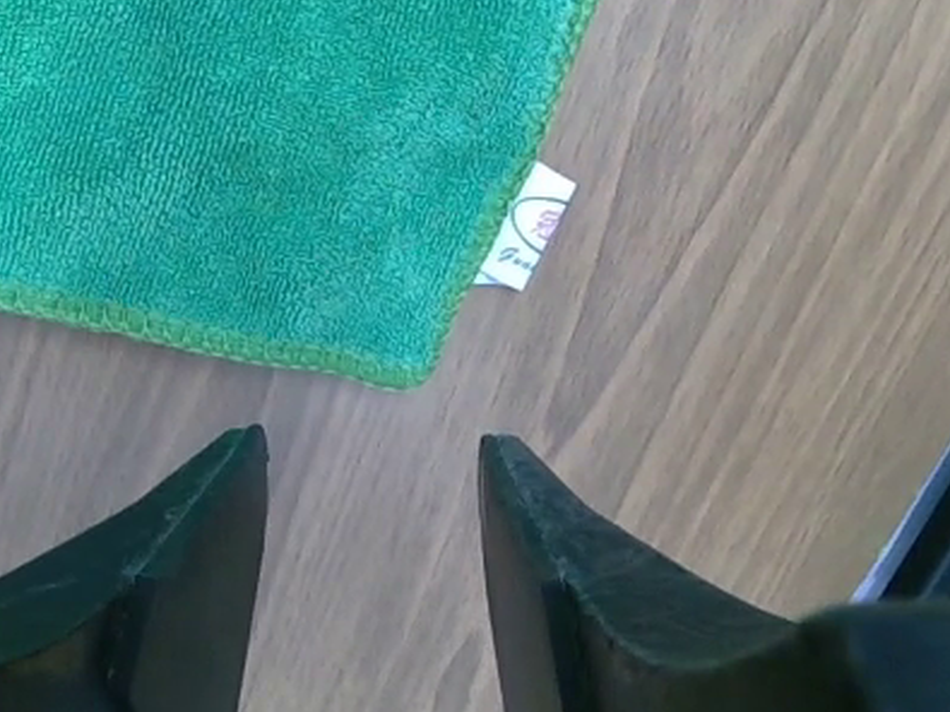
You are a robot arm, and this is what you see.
The small white tag near 537,210 lies ahead of the gripper tips, along the gripper axis, by 59 millimetres.
The camera is separated from the green towel near 174,49 by 161 millimetres.
The green towel near 174,49 lies to the gripper's left.
